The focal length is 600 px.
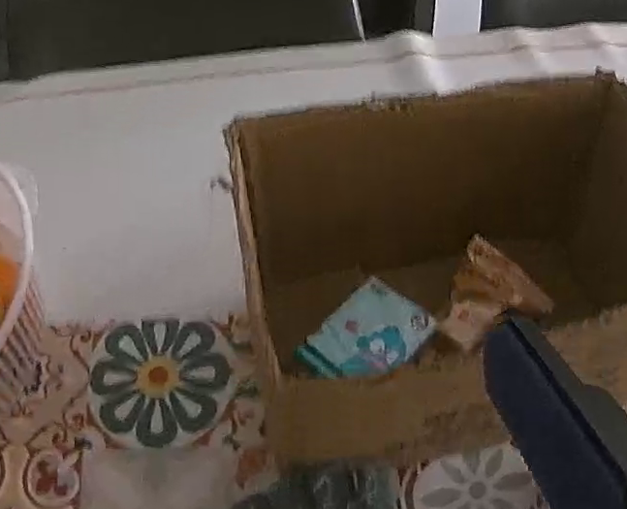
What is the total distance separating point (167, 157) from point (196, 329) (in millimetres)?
170

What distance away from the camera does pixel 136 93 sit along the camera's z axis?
21.22 inches

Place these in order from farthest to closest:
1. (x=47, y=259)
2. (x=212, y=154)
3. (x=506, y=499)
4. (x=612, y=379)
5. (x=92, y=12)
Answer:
(x=92, y=12) → (x=212, y=154) → (x=47, y=259) → (x=506, y=499) → (x=612, y=379)

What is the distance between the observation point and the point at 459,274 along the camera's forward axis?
377mm

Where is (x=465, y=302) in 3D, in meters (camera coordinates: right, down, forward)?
(0.094, 0.031, 0.362)

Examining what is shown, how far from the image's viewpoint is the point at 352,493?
276 mm

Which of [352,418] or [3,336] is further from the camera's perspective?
[3,336]

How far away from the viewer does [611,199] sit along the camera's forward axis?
0.34m

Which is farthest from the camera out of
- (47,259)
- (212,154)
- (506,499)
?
(212,154)

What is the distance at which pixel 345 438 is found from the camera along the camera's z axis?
25.7 cm

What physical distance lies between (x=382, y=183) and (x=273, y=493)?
0.18m

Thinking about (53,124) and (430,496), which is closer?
(430,496)

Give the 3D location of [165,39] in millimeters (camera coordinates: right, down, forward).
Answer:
(-148, -215, 559)

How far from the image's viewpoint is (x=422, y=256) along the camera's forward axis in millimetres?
402

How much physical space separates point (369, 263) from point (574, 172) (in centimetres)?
14.9

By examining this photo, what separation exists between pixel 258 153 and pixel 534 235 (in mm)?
218

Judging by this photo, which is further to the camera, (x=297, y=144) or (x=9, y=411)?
(x=9, y=411)

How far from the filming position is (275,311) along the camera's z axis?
38.6 cm

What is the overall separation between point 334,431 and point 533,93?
0.20 m

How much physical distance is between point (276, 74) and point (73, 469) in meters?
0.40

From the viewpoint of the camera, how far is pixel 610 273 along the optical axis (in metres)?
0.36

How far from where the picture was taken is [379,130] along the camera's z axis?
0.30m

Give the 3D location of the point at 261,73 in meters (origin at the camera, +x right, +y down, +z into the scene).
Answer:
(-0.049, -0.173, 0.552)
